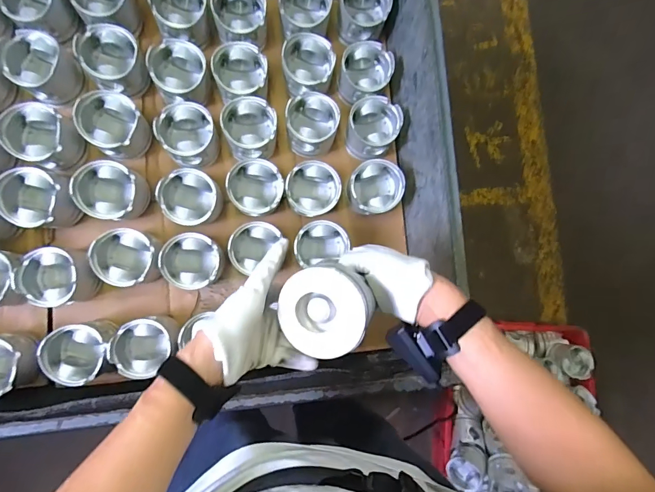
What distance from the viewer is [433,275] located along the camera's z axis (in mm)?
406

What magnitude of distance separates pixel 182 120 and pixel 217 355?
1.549 ft

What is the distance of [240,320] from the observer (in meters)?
0.368

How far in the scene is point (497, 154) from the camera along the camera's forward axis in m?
1.337

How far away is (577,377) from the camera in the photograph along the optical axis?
112.8cm

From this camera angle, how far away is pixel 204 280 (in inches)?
25.31

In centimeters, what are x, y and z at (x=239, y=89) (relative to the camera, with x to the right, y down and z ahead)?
(-15.2, -27.2, 68.2)

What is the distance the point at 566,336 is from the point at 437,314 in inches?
40.14

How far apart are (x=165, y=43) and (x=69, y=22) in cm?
16.8

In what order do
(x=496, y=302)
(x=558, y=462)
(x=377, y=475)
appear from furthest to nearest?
(x=496, y=302) > (x=377, y=475) > (x=558, y=462)

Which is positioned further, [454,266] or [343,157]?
[343,157]

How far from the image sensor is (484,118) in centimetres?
134.0

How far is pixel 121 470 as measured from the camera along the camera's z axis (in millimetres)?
298

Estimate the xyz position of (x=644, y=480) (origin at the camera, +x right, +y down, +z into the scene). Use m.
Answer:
(0.232, 0.172, 0.287)

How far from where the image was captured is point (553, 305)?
1302 mm

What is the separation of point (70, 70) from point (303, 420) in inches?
33.54

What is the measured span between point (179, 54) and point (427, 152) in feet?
1.491

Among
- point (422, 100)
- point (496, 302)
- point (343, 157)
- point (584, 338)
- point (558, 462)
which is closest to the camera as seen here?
point (558, 462)

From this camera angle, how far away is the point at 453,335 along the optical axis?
38.7 centimetres

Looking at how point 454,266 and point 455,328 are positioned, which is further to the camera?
point 454,266

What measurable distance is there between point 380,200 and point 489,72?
0.978 meters

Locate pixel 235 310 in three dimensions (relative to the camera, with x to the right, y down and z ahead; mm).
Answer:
(-87, 61, 372)

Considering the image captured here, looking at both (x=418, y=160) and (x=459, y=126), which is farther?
(x=459, y=126)
